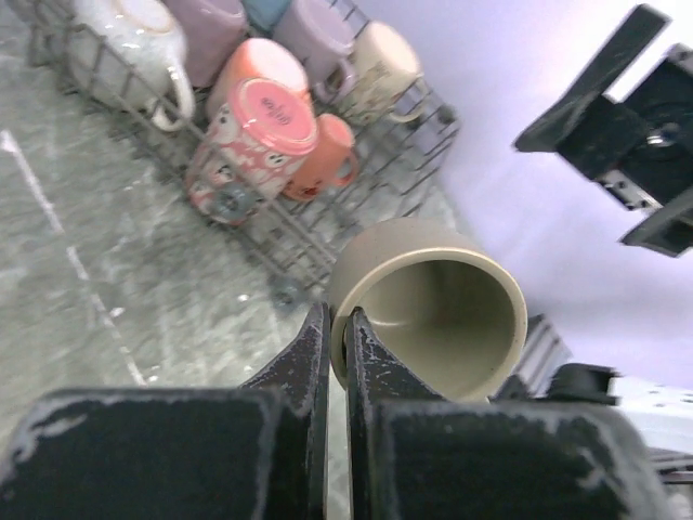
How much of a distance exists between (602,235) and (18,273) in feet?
2.46

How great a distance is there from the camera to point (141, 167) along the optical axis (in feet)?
1.33

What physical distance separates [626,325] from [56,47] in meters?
0.84

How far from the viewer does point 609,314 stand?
70.6cm

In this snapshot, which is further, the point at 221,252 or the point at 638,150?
the point at 221,252

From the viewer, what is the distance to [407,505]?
0.03 metres

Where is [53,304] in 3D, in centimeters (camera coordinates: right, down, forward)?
(-21.5, 3.1, 30.9)

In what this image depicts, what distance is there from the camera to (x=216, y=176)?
37.4 cm

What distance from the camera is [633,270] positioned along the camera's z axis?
663 mm

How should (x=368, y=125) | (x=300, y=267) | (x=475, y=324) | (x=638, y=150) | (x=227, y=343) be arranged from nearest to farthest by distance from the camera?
1. (x=475, y=324)
2. (x=638, y=150)
3. (x=227, y=343)
4. (x=300, y=267)
5. (x=368, y=125)

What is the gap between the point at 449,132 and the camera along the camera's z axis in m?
0.77

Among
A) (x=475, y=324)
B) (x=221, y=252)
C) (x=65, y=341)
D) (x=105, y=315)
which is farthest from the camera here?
(x=221, y=252)

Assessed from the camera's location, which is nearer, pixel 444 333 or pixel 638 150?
pixel 444 333

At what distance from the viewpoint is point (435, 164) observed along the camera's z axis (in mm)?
803

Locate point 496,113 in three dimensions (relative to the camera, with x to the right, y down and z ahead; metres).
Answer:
(0.257, -0.255, 0.719)

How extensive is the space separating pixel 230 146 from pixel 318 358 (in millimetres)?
294

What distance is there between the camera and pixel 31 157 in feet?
1.14

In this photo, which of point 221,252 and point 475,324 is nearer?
point 475,324

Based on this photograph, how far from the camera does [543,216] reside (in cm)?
72.1

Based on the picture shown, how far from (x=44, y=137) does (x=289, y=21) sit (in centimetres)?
33.3

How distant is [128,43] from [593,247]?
0.70 m

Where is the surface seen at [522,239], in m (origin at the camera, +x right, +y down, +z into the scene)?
(0.316, -0.041, 0.755)

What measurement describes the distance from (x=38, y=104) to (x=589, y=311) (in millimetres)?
807
